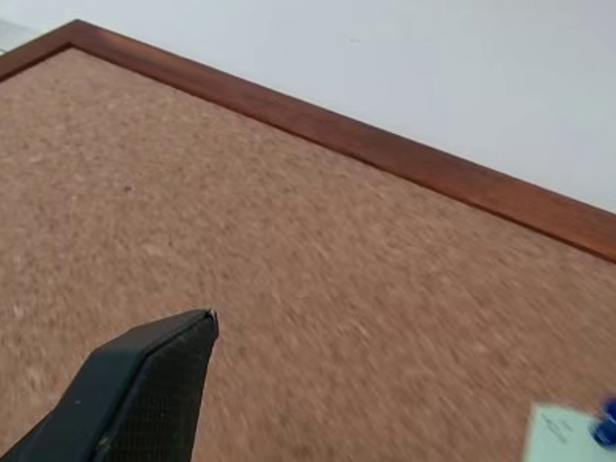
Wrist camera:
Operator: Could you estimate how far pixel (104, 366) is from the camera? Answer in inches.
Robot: about 3 in
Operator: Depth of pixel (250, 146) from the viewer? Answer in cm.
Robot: about 23 cm
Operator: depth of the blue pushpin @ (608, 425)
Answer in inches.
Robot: about 5 in
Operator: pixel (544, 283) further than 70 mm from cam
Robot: yep
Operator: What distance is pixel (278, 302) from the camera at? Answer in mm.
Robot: about 173 mm
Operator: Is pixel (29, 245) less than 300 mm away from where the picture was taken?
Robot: yep
